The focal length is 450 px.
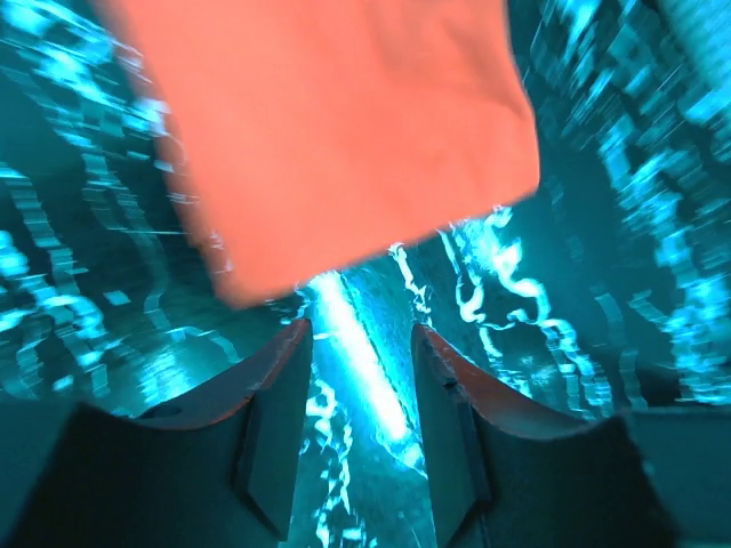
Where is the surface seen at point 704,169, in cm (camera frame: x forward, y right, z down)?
(36.5, 27.9, -9.0)

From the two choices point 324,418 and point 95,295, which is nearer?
point 95,295

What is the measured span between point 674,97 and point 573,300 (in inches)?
7.42

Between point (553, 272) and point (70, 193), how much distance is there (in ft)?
1.09

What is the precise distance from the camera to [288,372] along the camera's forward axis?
0.11 meters

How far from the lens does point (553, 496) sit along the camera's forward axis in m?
0.05

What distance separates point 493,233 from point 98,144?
0.27 metres

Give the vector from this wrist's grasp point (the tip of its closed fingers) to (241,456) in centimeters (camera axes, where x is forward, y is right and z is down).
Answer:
(-7.6, -1.9, 1.0)

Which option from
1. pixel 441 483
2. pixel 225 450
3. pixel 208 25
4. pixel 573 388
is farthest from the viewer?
pixel 573 388

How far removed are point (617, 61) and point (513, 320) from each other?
0.22 m

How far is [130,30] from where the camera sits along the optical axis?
271 millimetres

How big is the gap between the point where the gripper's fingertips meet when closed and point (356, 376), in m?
0.16

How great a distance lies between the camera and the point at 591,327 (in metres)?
0.34

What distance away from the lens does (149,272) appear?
0.28 metres

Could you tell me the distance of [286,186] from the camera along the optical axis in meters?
0.28

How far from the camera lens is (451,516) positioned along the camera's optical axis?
9.2 centimetres

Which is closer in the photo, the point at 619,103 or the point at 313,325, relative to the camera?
the point at 313,325

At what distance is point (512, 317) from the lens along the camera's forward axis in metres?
0.33

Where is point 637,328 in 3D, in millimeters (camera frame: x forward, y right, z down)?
(353, 217, 40)

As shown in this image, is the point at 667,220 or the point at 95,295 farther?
the point at 667,220

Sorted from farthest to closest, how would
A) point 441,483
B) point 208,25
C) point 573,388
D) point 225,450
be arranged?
point 573,388
point 208,25
point 441,483
point 225,450

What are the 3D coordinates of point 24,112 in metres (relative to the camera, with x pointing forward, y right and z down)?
(0.260, -0.202, -0.098)

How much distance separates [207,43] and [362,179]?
123 millimetres

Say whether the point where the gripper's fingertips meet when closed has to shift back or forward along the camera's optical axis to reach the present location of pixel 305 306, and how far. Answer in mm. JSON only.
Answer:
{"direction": "forward", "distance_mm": 147}

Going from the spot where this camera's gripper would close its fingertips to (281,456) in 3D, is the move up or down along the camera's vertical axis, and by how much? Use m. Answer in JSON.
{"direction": "down", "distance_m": 0.024}

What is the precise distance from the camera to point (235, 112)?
0.27 metres

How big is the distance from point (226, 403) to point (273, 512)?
0.118 feet
